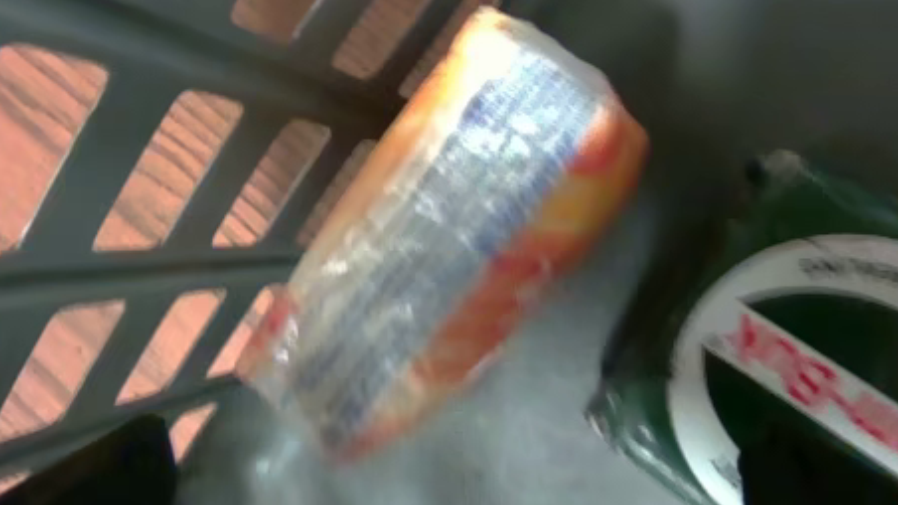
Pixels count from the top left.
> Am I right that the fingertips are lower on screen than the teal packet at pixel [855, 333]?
Yes
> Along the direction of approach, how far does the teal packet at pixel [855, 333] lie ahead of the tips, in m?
Roughly 0.016 metres
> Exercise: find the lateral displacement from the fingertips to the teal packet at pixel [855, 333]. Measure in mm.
Right 67 millimetres
